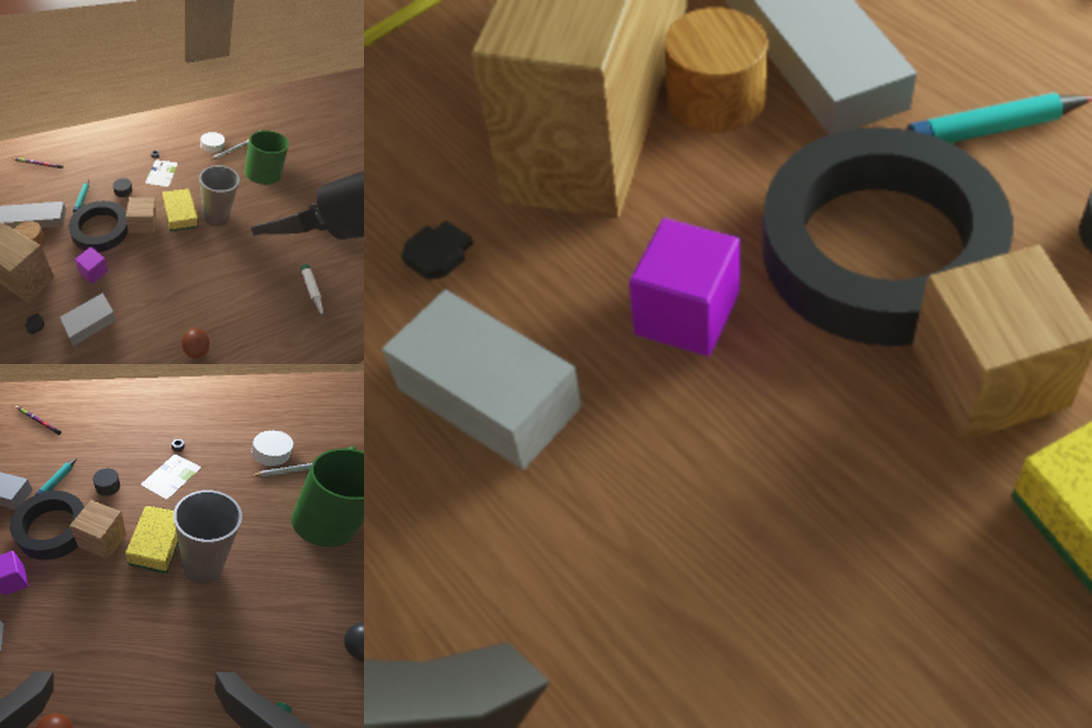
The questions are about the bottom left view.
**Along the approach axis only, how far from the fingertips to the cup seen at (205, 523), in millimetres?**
279 millimetres

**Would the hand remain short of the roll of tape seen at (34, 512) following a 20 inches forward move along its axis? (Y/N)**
N

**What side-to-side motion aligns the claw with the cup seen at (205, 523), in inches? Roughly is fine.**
right: 3 inches

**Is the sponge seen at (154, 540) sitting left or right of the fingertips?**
right

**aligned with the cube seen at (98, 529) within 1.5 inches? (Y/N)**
N

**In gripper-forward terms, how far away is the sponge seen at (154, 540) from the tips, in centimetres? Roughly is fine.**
31 centimetres

